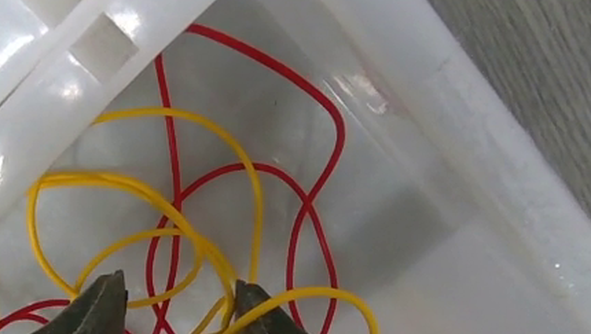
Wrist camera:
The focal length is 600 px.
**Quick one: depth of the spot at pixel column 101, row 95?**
approx. 3.2 inches

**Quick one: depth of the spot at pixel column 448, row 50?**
approx. 3.4 inches

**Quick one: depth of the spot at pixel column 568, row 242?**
approx. 3.9 inches

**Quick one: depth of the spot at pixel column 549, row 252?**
approx. 3.9 inches

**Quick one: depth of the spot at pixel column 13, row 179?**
approx. 3.2 inches

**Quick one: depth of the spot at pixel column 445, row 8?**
approx. 6.6 inches

